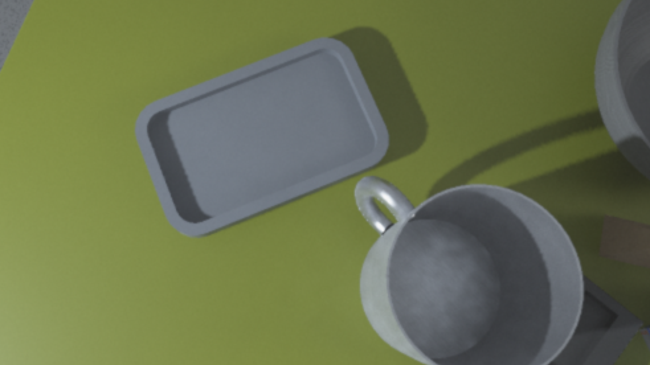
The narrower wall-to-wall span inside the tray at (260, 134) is 7.2 centimeters.
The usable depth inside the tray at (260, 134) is 0.8 centimeters.
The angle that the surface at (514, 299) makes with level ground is 89°.
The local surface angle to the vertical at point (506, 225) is 1°.
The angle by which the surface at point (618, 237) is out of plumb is 0°.
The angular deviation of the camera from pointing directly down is 11°.
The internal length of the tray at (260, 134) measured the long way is 12.6 centimeters.
